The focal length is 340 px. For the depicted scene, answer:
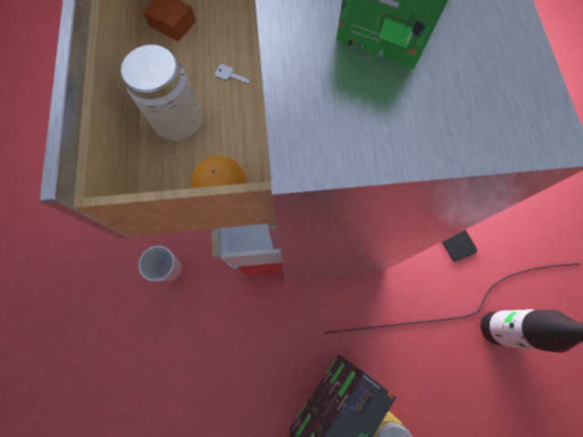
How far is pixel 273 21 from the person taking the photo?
30.3cm

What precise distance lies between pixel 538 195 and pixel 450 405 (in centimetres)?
58.2

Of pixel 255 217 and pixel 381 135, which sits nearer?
pixel 381 135

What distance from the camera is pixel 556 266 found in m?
0.84

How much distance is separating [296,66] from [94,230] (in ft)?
2.58

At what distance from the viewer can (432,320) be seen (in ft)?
2.64

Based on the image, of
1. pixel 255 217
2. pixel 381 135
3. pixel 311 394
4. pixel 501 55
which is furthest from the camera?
pixel 311 394

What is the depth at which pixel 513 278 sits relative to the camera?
838 millimetres

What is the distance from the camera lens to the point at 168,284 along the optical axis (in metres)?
0.83

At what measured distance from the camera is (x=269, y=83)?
11.22 inches

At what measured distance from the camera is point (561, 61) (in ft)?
3.35

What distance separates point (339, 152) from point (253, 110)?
8.50 inches

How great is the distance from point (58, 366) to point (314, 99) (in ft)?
2.82

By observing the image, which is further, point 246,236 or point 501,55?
point 246,236

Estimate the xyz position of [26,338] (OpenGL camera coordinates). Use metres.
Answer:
(-0.618, -0.280, -0.795)

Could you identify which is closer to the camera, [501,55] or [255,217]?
[501,55]

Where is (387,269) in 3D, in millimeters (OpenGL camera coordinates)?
(238, -127, -842)

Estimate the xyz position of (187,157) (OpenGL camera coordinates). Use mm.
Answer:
(-130, 75, -424)

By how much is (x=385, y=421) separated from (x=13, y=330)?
33.73 inches

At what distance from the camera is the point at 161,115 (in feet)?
1.22

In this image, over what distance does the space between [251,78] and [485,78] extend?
284 mm

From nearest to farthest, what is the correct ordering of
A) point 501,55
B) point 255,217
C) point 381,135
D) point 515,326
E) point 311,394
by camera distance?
point 381,135
point 501,55
point 255,217
point 515,326
point 311,394

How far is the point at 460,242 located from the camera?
0.85 meters
